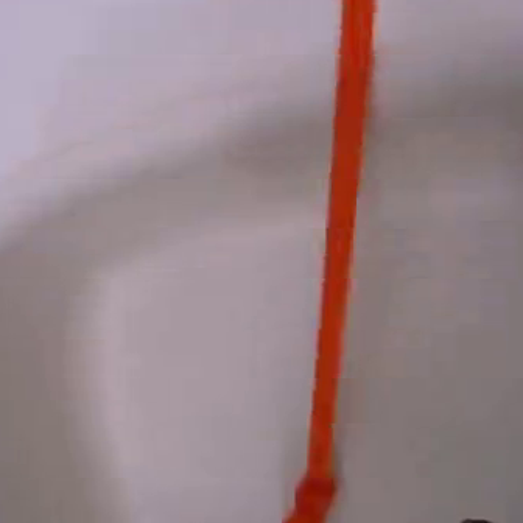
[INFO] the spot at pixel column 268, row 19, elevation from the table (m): 0.000
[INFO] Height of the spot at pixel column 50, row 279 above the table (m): 0.022
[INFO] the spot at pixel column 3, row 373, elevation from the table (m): 0.029
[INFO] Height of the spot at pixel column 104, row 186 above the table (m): 0.036
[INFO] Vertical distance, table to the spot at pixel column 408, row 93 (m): 0.035
